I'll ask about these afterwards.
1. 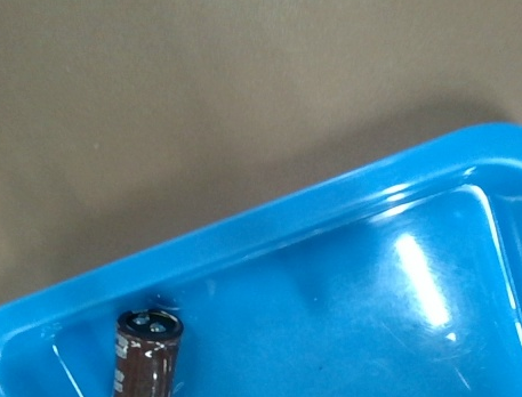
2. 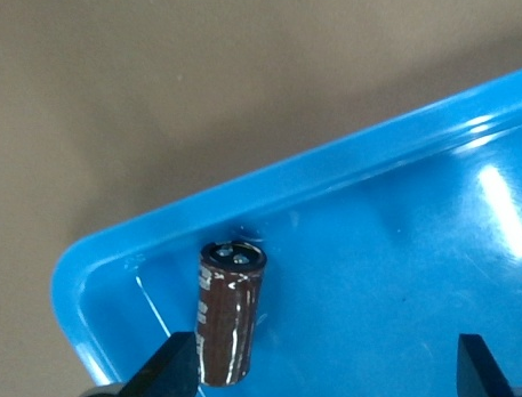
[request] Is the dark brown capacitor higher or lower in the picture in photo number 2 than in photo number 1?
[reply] Higher.
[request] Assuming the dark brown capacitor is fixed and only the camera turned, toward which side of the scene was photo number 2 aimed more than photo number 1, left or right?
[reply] Left.
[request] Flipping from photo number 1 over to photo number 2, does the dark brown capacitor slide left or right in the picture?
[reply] Right.
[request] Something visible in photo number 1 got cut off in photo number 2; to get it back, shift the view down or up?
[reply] Up.
